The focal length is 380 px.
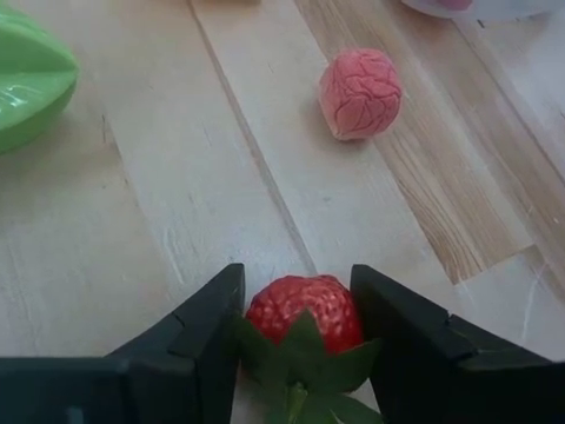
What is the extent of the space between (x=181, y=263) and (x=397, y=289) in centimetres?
5.9

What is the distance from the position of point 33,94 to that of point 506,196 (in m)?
0.16

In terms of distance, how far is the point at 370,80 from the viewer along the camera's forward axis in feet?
0.40

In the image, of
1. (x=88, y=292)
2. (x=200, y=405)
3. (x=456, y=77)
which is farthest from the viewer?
(x=456, y=77)

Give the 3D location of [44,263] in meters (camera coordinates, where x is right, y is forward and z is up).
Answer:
(-0.064, 0.099, -0.014)

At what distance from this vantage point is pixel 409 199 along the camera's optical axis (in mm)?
141

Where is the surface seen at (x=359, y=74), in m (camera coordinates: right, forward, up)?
(0.024, 0.123, 0.043)

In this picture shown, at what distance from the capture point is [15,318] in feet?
0.30

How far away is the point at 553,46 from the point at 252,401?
0.729 feet

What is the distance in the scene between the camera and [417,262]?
13.2cm

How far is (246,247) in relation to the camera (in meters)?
0.12

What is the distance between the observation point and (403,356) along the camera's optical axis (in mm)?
76

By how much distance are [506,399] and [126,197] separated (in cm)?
10.2

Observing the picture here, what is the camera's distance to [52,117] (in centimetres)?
10.0

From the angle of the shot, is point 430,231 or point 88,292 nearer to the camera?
point 88,292

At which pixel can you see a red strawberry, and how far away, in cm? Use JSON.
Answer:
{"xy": [300, 305], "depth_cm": 8.7}

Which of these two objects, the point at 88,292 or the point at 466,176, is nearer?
the point at 88,292

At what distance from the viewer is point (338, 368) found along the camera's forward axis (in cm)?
8.2
